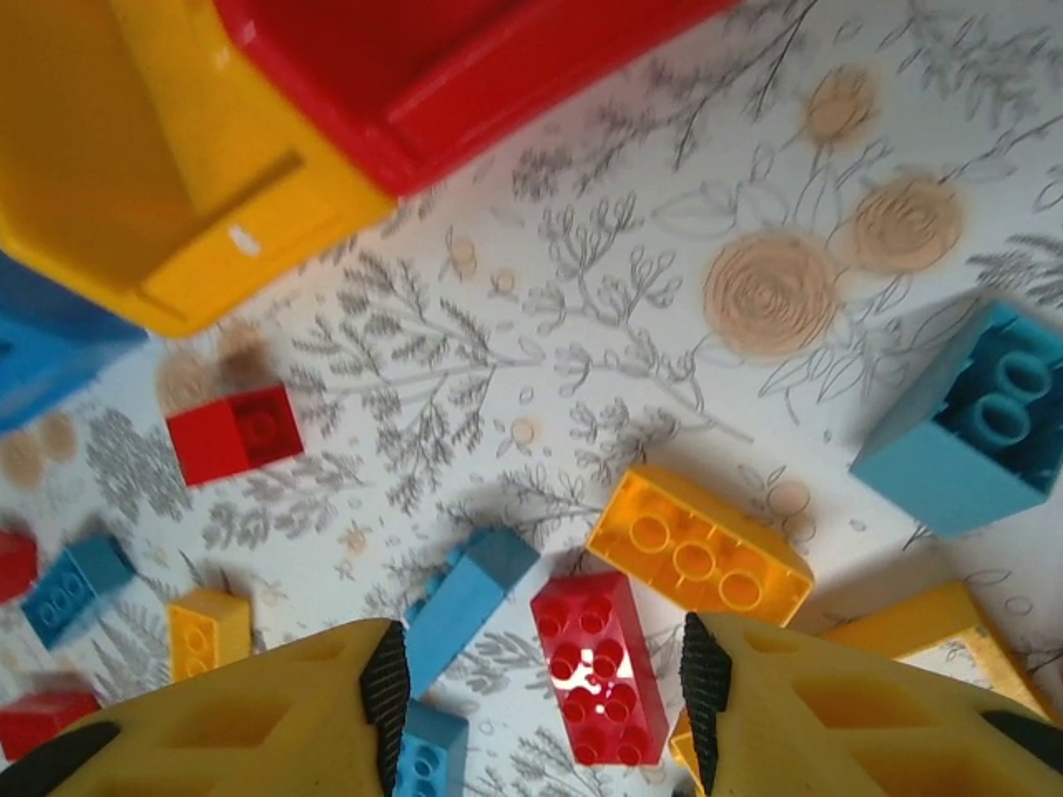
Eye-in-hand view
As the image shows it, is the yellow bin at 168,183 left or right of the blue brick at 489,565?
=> Left
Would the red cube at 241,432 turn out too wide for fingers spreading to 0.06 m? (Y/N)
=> N
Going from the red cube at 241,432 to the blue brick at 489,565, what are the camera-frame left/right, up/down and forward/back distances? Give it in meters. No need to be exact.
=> Right: 0.10 m, then down: 0.04 m, then back: 0.03 m
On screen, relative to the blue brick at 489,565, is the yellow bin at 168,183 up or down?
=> Up
